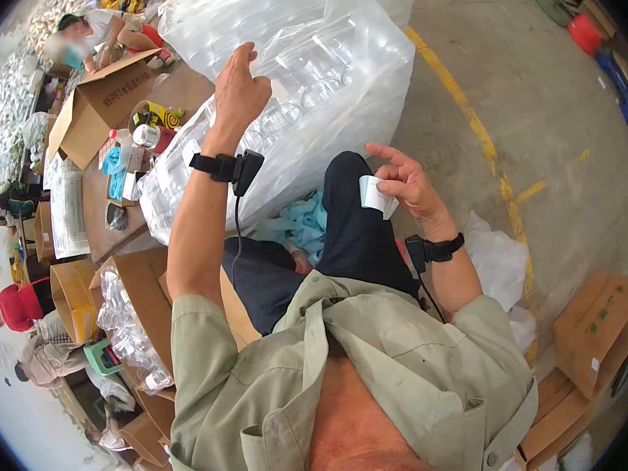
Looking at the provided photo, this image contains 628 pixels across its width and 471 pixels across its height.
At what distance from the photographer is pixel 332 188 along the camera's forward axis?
0.587 m

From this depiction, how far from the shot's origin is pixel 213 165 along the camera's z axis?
28.3 cm

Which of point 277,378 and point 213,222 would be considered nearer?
point 277,378

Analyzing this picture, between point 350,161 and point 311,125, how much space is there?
0.201 metres

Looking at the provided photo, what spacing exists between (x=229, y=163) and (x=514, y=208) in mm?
1225

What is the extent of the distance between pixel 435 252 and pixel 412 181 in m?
0.136

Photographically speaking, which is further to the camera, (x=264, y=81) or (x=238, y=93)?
(x=264, y=81)

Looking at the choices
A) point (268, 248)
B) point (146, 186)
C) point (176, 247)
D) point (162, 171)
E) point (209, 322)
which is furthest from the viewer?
point (268, 248)

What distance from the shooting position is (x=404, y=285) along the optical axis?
56.3 cm

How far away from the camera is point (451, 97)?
0.890 m

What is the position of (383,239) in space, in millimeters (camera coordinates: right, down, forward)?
(161, 8, 545)

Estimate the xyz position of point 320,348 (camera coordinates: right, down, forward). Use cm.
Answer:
(0.7, 11.9, 23.5)

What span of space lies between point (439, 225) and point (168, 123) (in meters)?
0.877

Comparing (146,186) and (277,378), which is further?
(146,186)

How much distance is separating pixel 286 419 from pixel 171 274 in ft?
0.813

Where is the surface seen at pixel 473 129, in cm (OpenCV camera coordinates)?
(76.1, -49.8, 88.0)

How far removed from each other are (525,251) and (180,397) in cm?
116.7

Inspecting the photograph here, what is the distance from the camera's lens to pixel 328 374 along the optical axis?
9.99 inches

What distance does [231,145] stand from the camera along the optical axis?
293 millimetres

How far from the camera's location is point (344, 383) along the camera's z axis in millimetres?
228

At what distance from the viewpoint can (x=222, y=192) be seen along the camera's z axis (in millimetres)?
311

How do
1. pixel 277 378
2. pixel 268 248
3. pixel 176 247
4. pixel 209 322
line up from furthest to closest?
1. pixel 268 248
2. pixel 176 247
3. pixel 209 322
4. pixel 277 378

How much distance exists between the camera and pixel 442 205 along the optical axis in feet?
1.208
